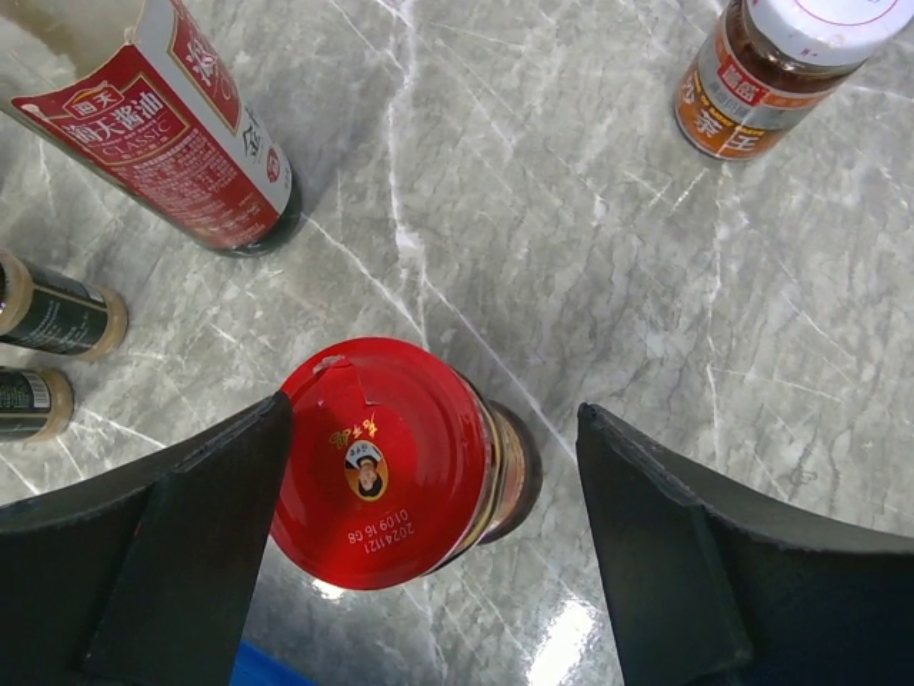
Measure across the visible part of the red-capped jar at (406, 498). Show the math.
True span ≈ 5.9 cm
Edges: (400, 582), (419, 347)
Span in the image = √((419 − 400)² + (582 − 347)²) = 236 px
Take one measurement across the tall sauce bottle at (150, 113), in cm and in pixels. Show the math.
True span ≈ 5.9 cm
Edges: (106, 179), (204, 36)
Span in the image = √((204 − 106)² + (179 − 36)²) = 173 px
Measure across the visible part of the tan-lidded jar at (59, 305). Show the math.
True span ≈ 3.5 cm
Edges: (48, 351), (66, 278)
Span in the image = √((66 − 48)² + (351 − 278)²) = 75 px
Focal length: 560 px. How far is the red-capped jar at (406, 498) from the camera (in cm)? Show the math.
Distance = focal length × true span ÷ span in the image = 560 × 5.9 ÷ 236 = 14.0 cm
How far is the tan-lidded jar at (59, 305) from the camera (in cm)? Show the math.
Distance = focal length × true span ÷ span in the image = 560 × 3.5 ÷ 75 = 26.1 cm
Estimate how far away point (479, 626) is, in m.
0.27
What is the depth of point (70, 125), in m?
0.16
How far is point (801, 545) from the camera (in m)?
0.06
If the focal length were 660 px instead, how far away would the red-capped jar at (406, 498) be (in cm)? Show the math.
Distance = focal length × true span ÷ span in the image = 660 × 5.9 ÷ 236 = 16.5 cm
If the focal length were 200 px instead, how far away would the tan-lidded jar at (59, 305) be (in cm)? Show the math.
Distance = focal length × true span ÷ span in the image = 200 × 3.5 ÷ 75 = 9.3 cm
